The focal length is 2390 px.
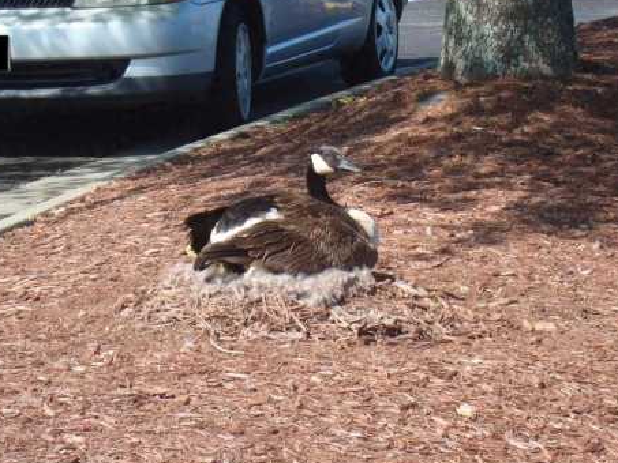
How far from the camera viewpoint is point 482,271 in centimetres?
834

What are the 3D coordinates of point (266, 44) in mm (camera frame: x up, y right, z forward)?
(1176, -265, 14965)

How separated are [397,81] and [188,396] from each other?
7713 mm

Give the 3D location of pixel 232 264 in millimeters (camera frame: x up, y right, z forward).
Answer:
(-108, -247, 7726)

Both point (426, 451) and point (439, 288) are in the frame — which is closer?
point (426, 451)

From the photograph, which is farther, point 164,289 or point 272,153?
point 272,153

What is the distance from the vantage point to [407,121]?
11.6 metres

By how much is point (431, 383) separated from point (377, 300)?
0.90 metres

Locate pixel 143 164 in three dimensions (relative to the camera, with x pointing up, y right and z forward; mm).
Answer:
(341, -834, 12063)

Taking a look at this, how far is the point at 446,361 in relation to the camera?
7147 mm

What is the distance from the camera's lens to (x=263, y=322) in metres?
7.54

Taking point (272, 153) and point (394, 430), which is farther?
point (272, 153)

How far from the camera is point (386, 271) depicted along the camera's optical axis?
8273 mm

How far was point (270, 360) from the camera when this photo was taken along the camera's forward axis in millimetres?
7191

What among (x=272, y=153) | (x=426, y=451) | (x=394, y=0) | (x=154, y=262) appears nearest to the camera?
(x=426, y=451)

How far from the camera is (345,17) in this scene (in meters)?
16.8

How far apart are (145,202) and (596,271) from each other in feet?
8.87

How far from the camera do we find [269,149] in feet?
38.9

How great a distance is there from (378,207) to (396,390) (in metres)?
2.83

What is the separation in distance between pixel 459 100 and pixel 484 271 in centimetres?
349

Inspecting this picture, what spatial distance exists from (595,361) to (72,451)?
1723 mm

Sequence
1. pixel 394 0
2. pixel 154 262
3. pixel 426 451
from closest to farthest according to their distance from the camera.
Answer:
pixel 426 451 → pixel 154 262 → pixel 394 0

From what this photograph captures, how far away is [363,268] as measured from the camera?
782cm
